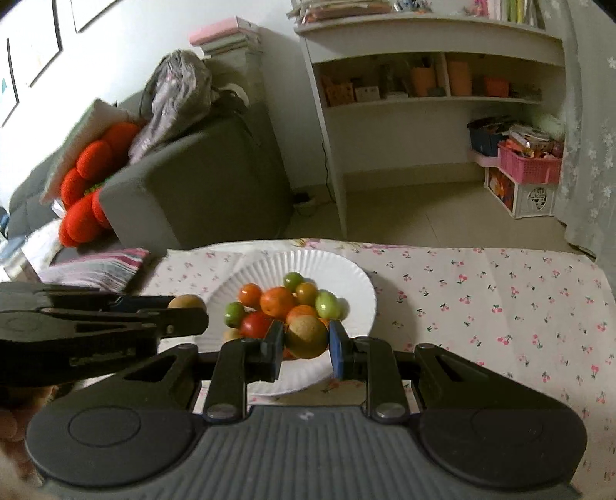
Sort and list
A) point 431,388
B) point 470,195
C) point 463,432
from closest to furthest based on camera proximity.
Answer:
point 463,432 → point 431,388 → point 470,195

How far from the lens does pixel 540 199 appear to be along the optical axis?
31.65 inches

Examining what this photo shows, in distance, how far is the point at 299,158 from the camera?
1.202 metres

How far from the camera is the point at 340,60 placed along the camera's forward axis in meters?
0.917

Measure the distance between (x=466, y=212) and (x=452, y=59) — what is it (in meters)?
0.618

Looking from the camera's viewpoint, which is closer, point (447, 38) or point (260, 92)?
point (447, 38)

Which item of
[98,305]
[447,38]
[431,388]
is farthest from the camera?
[447,38]

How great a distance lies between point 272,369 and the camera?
0.092 meters

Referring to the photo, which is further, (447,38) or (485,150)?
(485,150)

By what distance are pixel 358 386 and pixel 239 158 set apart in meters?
0.693

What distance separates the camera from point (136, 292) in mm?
473

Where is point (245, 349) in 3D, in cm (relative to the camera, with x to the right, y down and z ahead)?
(-2.1, 3.0, 9.3)

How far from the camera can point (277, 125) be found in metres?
1.122

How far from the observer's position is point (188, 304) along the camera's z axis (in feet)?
0.571

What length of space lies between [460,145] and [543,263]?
1.031 metres

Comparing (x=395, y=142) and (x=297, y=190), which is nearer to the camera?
(x=395, y=142)

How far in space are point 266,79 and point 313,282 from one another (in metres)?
1.019

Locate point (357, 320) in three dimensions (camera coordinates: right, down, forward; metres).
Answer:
(0.051, 0.058, 0.276)

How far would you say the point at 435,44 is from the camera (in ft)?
1.850

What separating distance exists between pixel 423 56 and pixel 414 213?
0.655 m

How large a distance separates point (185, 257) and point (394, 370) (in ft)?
1.649

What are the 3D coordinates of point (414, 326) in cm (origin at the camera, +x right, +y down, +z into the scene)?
(11.9, 7.2, 29.5)

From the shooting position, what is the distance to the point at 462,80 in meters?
0.788
